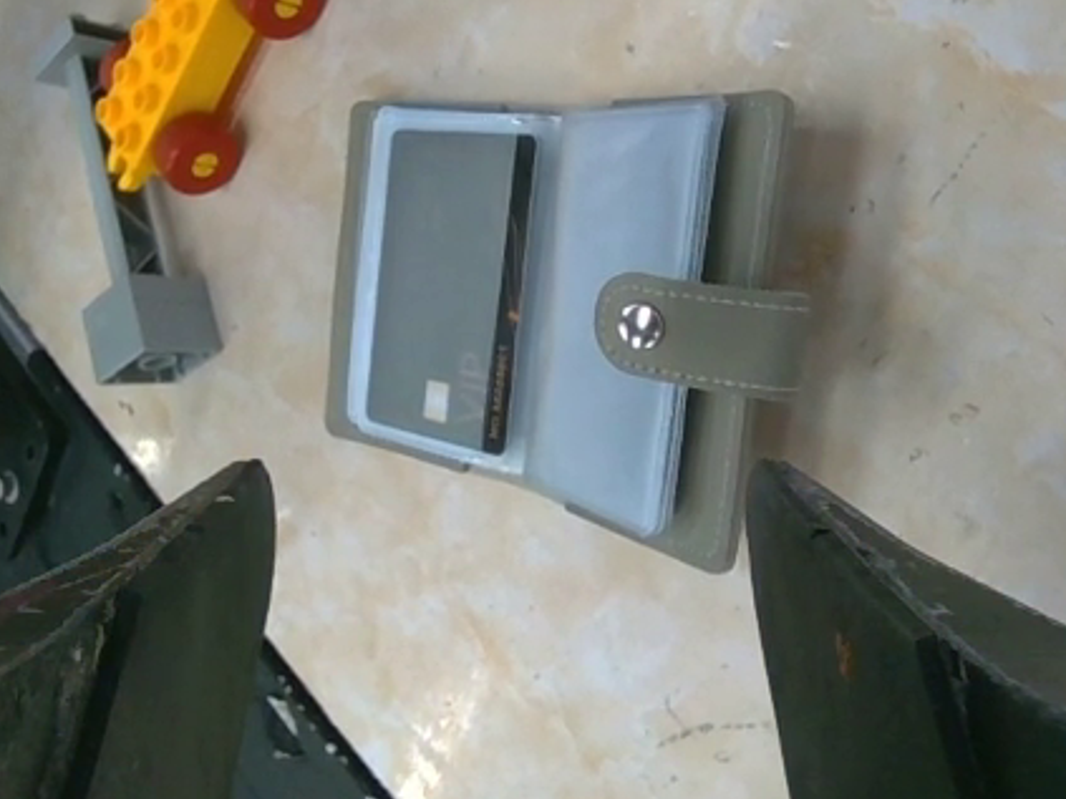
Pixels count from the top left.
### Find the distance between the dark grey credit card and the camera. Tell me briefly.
The range from the camera to the dark grey credit card is 0.300 metres.

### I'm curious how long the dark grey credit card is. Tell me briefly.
The estimated length of the dark grey credit card is 0.085 metres.

